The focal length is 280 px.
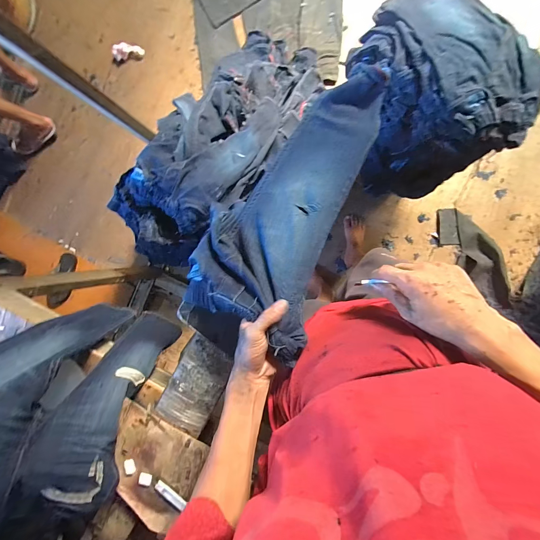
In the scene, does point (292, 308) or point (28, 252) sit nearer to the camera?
point (292, 308)

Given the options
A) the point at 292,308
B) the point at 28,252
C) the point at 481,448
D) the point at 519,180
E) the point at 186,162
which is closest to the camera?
the point at 481,448

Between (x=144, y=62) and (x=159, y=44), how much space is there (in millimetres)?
117

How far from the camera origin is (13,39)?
47.3 cm

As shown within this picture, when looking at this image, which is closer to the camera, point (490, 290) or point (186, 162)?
point (186, 162)

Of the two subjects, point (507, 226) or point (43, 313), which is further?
point (507, 226)

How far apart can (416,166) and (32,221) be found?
1766 millimetres

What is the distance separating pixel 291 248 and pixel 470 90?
596mm

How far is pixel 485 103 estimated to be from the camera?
2.159 ft

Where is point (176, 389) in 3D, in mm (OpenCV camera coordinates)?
(-173, 219, 524)

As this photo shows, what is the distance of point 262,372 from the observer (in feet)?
1.36

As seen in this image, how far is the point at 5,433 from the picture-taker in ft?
1.37

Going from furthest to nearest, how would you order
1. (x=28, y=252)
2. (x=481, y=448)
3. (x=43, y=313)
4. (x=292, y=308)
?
(x=28, y=252), (x=43, y=313), (x=292, y=308), (x=481, y=448)

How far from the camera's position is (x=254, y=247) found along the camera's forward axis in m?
0.46

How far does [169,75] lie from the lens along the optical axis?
4.771ft

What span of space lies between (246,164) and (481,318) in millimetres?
816

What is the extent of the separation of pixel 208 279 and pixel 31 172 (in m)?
1.59

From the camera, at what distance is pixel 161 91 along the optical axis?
57.16 inches

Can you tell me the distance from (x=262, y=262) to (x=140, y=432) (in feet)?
1.32

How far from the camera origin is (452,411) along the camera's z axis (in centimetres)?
23.8

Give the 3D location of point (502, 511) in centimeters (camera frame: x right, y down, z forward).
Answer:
(13.8, 14.3, 16.9)

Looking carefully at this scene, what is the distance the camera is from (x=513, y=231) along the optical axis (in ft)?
4.45

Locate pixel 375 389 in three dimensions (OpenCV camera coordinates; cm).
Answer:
(10.6, 12.0, 28.7)
